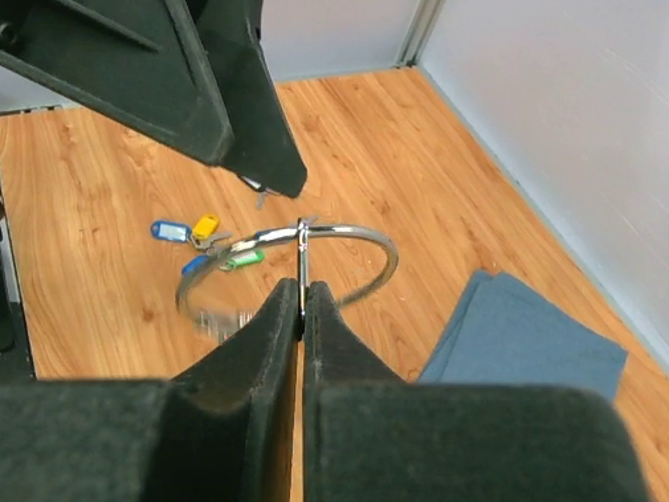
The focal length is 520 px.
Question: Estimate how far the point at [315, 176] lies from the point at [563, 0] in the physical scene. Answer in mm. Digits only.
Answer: 429

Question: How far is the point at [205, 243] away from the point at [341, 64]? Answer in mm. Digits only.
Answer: 500

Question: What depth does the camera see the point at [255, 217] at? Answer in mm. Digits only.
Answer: 673

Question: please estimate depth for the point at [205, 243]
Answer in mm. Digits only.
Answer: 625

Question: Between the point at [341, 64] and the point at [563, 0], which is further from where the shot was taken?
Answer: point at [341, 64]

